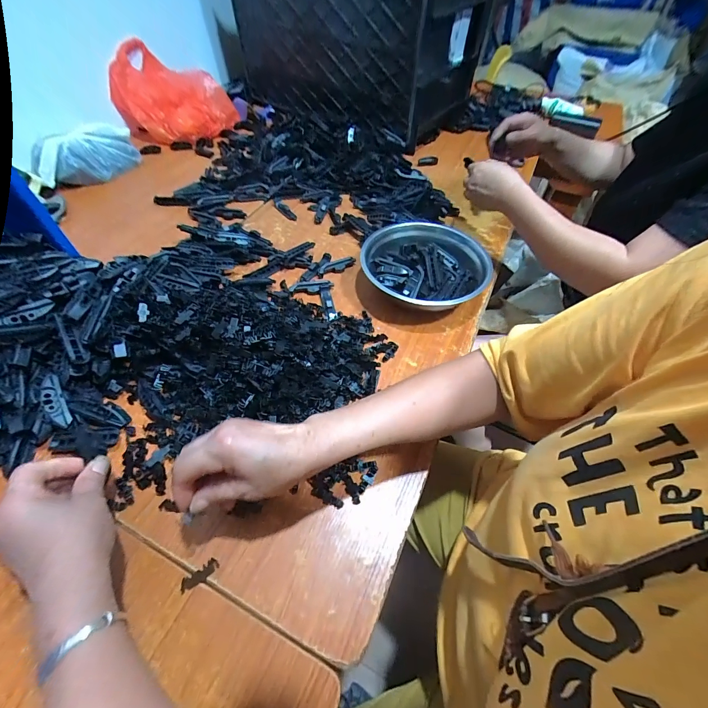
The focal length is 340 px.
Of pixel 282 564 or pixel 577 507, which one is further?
pixel 282 564

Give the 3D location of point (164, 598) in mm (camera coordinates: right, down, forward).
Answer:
(-177, 229, 318)

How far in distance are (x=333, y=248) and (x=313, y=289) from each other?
0.13 metres

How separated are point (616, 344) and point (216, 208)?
726 millimetres

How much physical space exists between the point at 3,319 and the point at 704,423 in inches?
25.34

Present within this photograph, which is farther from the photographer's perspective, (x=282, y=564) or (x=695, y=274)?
(x=282, y=564)

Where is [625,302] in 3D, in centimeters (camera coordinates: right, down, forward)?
(19.5, -3.7, 24.5)

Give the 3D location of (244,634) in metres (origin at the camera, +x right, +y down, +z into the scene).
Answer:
(-0.098, 0.250, 0.304)

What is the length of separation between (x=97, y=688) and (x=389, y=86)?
1.11 metres

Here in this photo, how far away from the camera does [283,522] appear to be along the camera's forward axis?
1.168ft

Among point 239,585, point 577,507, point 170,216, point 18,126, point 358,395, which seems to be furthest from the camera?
point 18,126

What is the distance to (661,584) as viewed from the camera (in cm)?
17.2

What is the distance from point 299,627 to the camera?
0.31 metres

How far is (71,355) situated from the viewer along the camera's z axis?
16.08 inches

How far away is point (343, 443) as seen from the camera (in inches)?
12.24

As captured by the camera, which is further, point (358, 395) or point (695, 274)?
point (358, 395)

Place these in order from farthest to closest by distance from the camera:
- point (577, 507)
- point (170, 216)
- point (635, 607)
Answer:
point (170, 216) > point (577, 507) > point (635, 607)

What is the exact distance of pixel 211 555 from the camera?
0.34 m

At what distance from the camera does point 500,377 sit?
1.090 feet

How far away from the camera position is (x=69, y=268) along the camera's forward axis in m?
0.45

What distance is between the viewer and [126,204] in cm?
73.6

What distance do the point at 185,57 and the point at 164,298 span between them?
1151mm

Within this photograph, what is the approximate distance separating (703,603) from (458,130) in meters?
1.24
